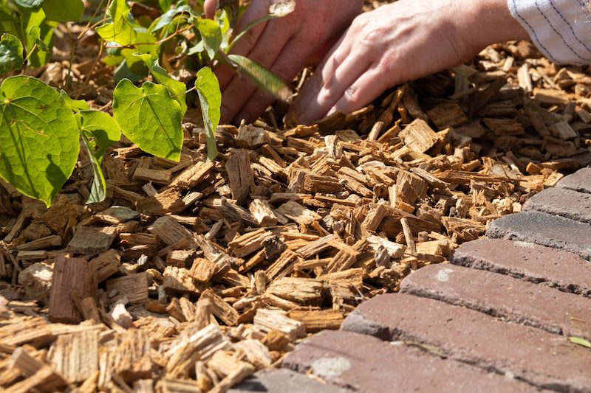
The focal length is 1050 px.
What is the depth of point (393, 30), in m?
0.93
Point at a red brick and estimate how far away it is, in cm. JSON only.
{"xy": [391, 366], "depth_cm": 62.1}
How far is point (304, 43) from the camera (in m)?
0.98
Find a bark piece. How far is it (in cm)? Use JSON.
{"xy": [69, 284], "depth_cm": 69.4}
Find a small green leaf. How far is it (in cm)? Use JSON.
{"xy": [209, 106], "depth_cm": 78.7}
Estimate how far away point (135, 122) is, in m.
0.76
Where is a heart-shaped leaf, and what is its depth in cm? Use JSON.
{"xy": [149, 118], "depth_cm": 75.9}
